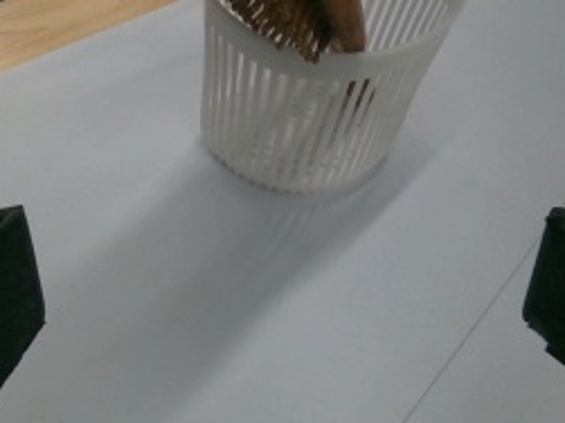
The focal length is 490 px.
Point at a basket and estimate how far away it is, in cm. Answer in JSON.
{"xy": [302, 118], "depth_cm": 22.2}
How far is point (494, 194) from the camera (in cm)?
29.8
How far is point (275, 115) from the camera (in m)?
0.23
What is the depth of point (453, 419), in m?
0.21
